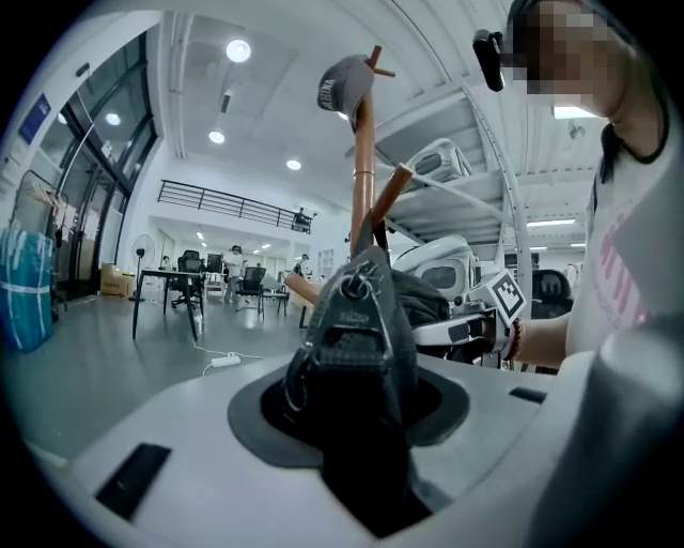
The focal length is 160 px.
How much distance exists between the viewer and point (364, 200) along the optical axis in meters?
0.202

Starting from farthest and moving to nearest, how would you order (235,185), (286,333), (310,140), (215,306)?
(235,185) → (310,140) → (215,306) → (286,333)

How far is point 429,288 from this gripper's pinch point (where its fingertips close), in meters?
0.154

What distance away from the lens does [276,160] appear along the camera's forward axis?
450.2cm

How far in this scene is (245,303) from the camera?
11.471 ft

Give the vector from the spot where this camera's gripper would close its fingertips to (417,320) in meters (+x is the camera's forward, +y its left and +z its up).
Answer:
(0.083, -0.086, -0.011)

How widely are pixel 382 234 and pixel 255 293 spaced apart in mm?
3351

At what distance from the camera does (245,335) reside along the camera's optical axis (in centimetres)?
175.7

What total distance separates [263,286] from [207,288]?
74.10 inches

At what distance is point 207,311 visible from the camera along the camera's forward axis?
2.372 m

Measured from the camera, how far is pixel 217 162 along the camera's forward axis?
394.0cm

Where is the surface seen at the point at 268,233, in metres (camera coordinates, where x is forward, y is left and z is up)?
(5.333, 2.680, 1.317)

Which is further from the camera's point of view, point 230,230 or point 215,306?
point 230,230

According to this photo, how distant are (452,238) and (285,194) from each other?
653.7 cm

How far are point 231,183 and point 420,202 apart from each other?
6.159m

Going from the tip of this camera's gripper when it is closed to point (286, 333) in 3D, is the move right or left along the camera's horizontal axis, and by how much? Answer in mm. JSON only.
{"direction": "left", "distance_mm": 804}

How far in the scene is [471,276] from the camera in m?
0.526

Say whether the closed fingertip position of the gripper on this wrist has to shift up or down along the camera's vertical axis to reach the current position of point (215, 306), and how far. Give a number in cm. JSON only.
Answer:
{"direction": "down", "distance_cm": 70.3}

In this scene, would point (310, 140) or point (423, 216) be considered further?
point (310, 140)

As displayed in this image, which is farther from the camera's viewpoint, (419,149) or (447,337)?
(419,149)

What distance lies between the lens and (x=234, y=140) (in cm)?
342.2

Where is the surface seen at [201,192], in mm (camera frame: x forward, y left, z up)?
(3811, 4536, 2505)

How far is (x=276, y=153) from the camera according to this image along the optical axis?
422.1 centimetres

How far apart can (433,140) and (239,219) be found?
5759 mm

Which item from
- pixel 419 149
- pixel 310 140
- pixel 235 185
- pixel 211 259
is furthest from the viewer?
pixel 235 185

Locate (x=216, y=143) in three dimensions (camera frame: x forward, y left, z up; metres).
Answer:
(3.339, 3.883, 3.859)

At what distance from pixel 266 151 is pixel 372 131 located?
5796mm
